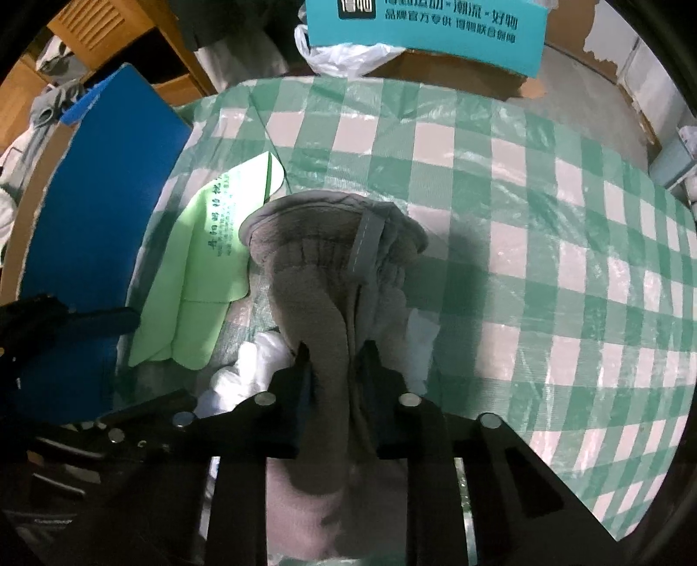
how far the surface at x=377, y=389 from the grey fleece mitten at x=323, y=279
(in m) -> 0.049 m
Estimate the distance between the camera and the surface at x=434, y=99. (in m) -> 0.163 m
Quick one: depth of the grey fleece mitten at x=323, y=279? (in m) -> 0.110 m
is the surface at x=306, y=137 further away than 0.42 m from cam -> no
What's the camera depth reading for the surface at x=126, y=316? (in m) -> 0.127 m
